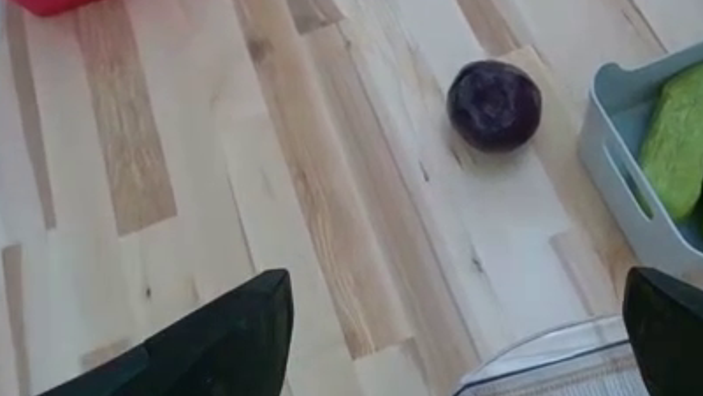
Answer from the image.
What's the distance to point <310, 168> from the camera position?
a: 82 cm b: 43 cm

b

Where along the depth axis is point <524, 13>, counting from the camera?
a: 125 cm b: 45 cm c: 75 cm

b

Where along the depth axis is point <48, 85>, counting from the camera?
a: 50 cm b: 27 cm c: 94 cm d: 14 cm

a

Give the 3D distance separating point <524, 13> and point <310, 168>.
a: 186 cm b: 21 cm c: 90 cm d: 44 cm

b

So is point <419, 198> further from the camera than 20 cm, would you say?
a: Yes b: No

a

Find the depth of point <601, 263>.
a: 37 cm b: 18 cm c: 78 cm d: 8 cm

a

